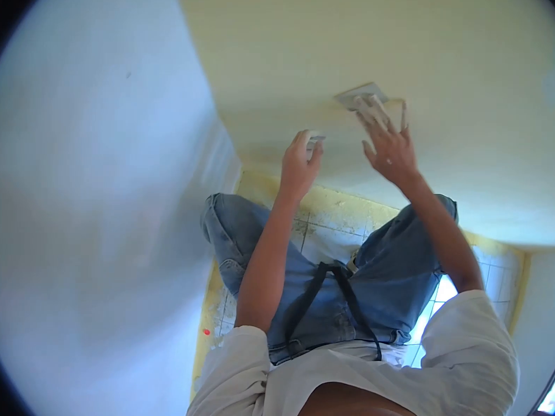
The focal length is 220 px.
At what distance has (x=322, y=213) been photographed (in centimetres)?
104.4

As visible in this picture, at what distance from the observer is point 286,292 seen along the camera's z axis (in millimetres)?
438

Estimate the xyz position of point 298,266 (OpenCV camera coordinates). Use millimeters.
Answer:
(47, 132, 468)

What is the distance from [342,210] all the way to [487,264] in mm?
1349

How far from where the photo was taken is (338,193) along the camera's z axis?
105.7 cm

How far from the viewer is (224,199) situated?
0.469 m

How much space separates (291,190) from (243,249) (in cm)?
15.6

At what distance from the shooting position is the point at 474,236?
3.365 feet

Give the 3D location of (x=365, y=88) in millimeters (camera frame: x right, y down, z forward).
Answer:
(169, -238, 351)

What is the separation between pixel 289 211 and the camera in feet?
1.312

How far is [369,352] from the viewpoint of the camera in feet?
1.175

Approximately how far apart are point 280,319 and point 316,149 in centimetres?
36.7

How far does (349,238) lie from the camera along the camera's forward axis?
1014mm

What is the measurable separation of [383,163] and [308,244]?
69.6 centimetres

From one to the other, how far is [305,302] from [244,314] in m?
0.138

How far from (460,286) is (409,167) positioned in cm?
27.3

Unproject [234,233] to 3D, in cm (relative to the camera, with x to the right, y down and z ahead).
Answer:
(-9.0, 5.2, 43.5)

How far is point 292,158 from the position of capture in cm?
40.5
